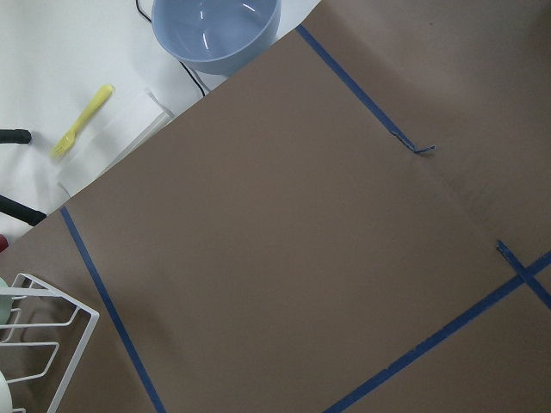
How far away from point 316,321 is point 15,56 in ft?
2.531

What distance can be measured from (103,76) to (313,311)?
1.850 ft

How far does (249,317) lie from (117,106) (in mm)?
452

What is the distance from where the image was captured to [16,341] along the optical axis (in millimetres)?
509

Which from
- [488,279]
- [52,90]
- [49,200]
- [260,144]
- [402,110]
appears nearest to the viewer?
[488,279]

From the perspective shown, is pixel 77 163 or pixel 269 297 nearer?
pixel 269 297

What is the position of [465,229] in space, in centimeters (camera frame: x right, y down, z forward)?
(19.8, 2.1, 41.9)

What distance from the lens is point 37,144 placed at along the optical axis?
2.334 feet

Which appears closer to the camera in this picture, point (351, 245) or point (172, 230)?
point (351, 245)

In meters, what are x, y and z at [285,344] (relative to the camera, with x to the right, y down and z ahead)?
(0.010, 0.147, 0.434)

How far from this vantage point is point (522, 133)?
0.429m

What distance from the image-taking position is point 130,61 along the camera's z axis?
27.75 inches

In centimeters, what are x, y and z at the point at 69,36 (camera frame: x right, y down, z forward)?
(-39.0, -32.5, 75.3)

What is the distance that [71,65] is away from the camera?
2.413ft

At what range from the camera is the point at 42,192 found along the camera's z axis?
683mm

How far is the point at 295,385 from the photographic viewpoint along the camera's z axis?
42.2cm

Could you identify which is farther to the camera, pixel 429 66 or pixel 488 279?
pixel 429 66

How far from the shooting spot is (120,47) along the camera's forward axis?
2.353ft

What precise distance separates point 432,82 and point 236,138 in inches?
9.57

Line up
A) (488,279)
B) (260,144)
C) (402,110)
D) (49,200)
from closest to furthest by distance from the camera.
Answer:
(488,279) < (402,110) < (260,144) < (49,200)

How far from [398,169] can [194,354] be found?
1.020 ft

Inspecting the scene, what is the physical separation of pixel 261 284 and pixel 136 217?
188 millimetres

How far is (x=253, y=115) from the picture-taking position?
20.07 inches
